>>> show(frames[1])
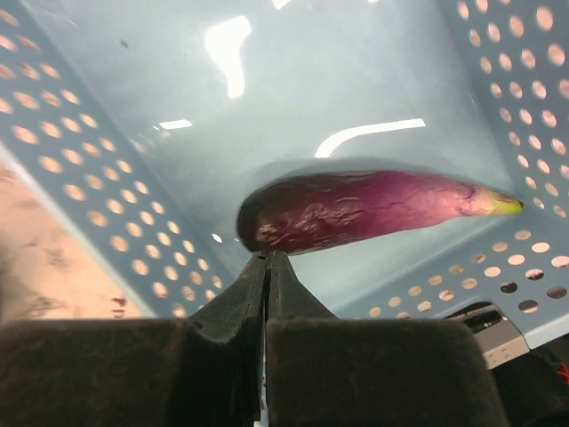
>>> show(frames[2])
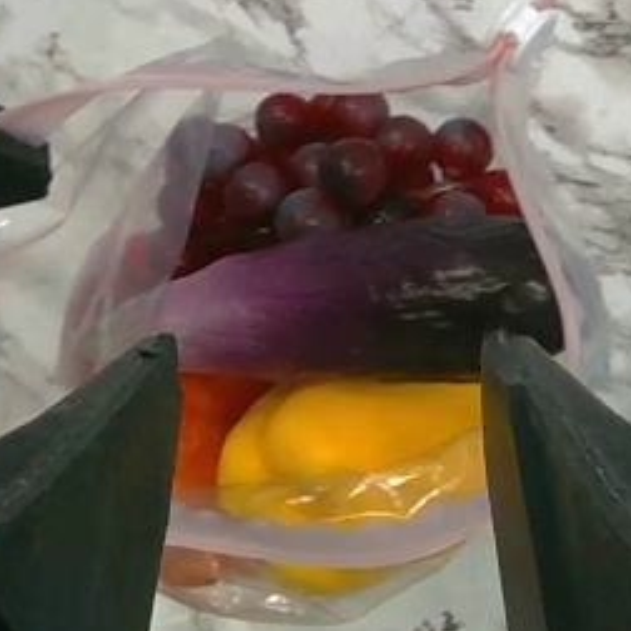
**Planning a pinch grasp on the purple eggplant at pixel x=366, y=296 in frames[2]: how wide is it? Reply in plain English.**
The physical width of the purple eggplant at pixel x=366, y=296 in frames[2] comes out to 3.8 cm.

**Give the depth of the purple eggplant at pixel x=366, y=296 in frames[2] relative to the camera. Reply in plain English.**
The camera is separated from the purple eggplant at pixel x=366, y=296 in frames[2] by 25.5 cm.

